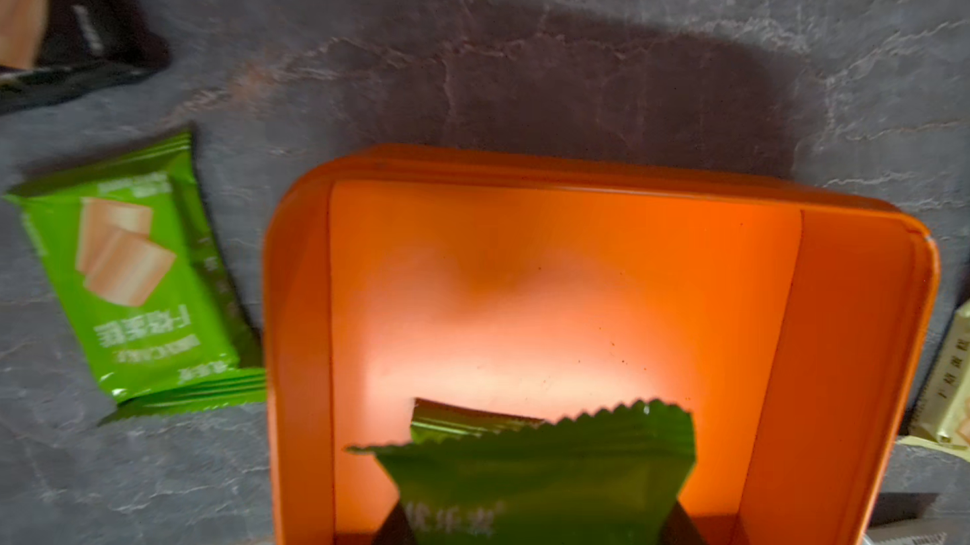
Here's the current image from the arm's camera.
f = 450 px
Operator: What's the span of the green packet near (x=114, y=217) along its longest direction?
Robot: 3.1 in
